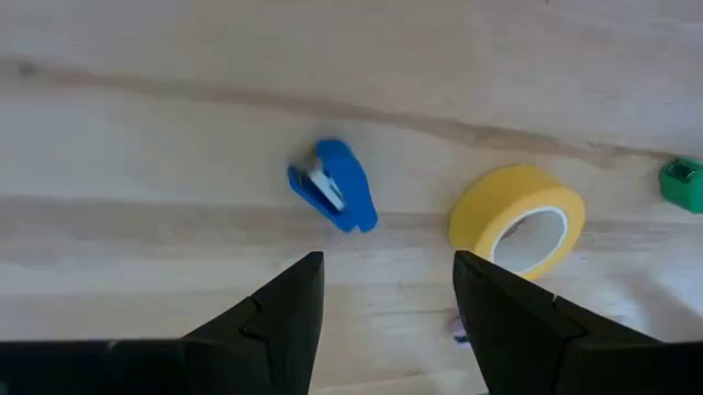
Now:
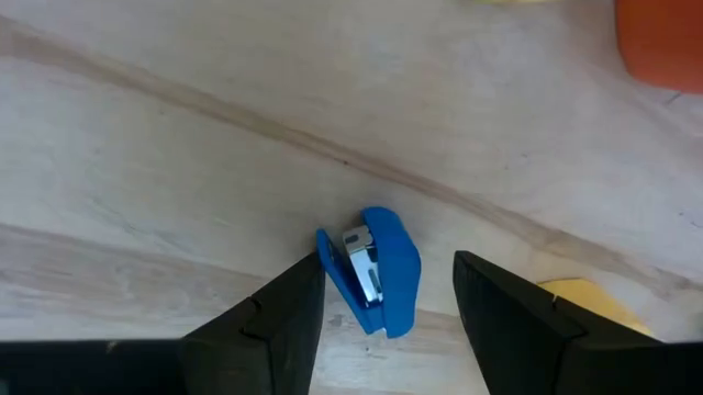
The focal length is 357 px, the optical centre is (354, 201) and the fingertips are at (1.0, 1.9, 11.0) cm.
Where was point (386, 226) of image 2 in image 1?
[335, 152]
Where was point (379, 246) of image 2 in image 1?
[330, 167]
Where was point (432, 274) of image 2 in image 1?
[384, 181]
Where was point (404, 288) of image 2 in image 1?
[360, 194]
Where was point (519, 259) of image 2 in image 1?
[458, 157]
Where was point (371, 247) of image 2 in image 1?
[324, 168]
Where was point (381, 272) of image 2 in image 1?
[338, 185]
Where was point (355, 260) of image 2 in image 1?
[317, 181]
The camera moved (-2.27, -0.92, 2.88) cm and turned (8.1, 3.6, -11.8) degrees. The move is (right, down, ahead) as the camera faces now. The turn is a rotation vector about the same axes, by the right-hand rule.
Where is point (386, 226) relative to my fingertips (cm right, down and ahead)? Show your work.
Same point in image 1: (335, 152)
Lens distortion: small
Without the rotation = (335, 152) rotated by (-8.1, -3.6, 11.8) degrees = (318, 197)
Parallax in x = 318 - 386 = -68 px
Pixels from centre = 318 - 354 = -36 px
Depth = (focal length * move right - pixels from centre * move ahead) / parallax = (357 * (-2.27) - (-36) * 2.88) / (-68) = (-810.39 - (-103.68)) / (-68) = -706.71 / (-68) = 10.4 cm
Right of the camera = (x - centre x) * depth / focal length = (386 - 354) * 10.4 / 357 = 0.9 cm
Down from the camera = (y - centre y) * depth / focal length = (226 - 201) * 10.4 / 357 = 0.7 cm
From the fingertips = (right, down, depth) - fingertips = (0.9, 0.7, 10.4) - (1.0, 1.9, 11.0) = (-0.1, -1.2, -0.6) cm
If I closed now, would that point be between the fingertips? maybe
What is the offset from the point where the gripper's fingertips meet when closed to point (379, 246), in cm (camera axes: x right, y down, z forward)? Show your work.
Same point in image 1: (330, 167)
Lens distortion: small
Without the rotation = (330, 167) rotated by (-8.1, -3.6, 11.8) degrees = (310, 211)
Parallax in x = 310 - 379 = -69 px
Pixels from centre = 310 - 354 = -44 px
Depth = (focal length * move right - pixels from centre * move ahead) / parallax = (357 * (-2.27) - (-44) * 2.88) / (-69) = (-810.39 - (-126.72)) / (-69) = -683.67 / (-69) = 9.9 cm
Right of the camera = (x - centre x) * depth / focal length = (379 - 354) * 9.9 / 357 = 0.7 cm
Down from the camera = (y - centre y) * depth / focal length = (246 - 201) * 9.9 / 357 = 1.2 cm
From the fingertips = (right, down, depth) - fingertips = (0.7, 1.2, 9.9) - (1.0, 1.9, 11.0) = (-0.3, -0.7, -1.1) cm
If I closed now, would that point be between the fingertips? yes
